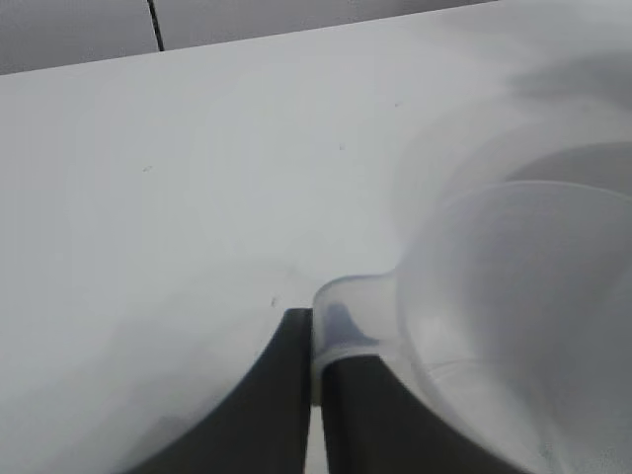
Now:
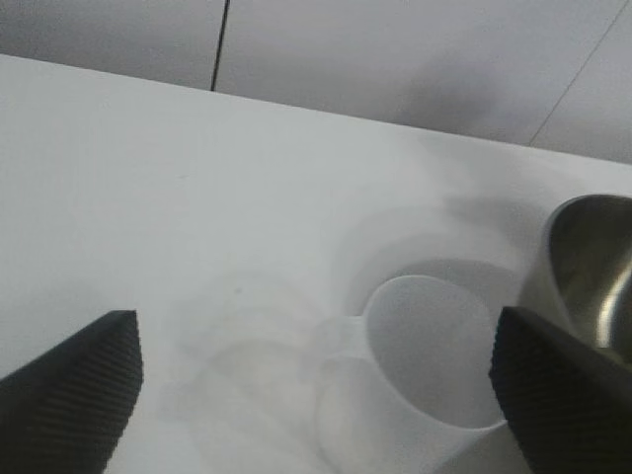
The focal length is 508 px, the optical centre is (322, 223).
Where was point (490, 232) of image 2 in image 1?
[582, 100]
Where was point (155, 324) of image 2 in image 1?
[171, 387]
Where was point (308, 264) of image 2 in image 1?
[360, 223]
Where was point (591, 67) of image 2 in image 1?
out of view
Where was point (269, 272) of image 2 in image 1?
[310, 253]
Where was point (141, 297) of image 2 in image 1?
[140, 353]
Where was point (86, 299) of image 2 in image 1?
[60, 384]
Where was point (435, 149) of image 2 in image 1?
[466, 24]
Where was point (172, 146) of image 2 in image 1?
[130, 130]
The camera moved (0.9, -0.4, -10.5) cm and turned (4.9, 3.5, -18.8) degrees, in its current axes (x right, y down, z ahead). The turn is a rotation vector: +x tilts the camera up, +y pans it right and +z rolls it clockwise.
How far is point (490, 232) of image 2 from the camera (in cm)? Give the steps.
Same point in image 1: (582, 100)
Lens distortion: small
Without the rotation = (582, 100) rotated by (-4.9, -3.5, 18.8) degrees = (560, 229)
Parallax in x = 560 − 490 = 70 px
Pixels from centre = 560 − 322 = 238 px
Depth = (focal length × move right − pixels from centre × move ahead) ÷ parallax = (508 × 0.9 − 238 × (-10.5)) ÷ 70 = (457.2 − (-2499)) ÷ 70 = 2956.2 ÷ 70 = 42.2 cm
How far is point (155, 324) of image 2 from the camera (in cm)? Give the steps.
Same point in image 1: (171, 387)
Lens distortion: small
Without the rotation = (171, 387) rotated by (-4.9, -3.5, 18.8) degrees = (77, 374)
Parallax in x = 77 − 155 = -78 px
Pixels from centre = 77 − 322 = -245 px
Depth = (focal length × move right − pixels from centre × move ahead) ÷ parallax = (508 × 0.9 − (-245) × (-10.5)) ÷ (-78) = (457.2 − 2572.5) ÷ (-78) = -2115.3 ÷ (-78) = 27.1 cm
